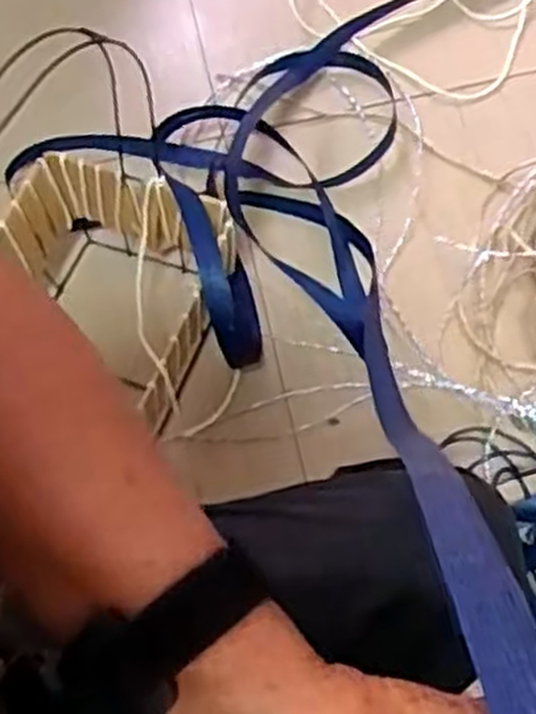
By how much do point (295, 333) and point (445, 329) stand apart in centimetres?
17.6

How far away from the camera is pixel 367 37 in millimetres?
1166

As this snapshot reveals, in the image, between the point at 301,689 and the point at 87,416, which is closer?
the point at 301,689

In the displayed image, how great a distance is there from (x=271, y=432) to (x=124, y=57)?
1.664 feet

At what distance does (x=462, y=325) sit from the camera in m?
0.976

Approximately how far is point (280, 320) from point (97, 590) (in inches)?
28.98

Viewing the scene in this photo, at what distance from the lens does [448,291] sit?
1023mm

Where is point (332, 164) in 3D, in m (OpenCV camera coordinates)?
(0.082, -0.247, 1.105)

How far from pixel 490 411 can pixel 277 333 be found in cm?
25.3

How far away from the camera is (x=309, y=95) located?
3.729 ft

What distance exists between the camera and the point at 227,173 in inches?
42.69

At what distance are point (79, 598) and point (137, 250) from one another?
0.777 m

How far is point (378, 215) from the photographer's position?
1.072m

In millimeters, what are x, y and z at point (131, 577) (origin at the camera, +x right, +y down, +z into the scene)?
(-41, 67, 294)

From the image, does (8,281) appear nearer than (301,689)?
No

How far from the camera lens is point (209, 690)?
0.283m

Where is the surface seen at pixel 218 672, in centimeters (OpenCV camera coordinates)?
(-1.3, 9.3, 28.2)

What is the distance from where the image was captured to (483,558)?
1.208ft

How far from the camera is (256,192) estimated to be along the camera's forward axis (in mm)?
1076

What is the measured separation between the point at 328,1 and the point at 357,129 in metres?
0.238
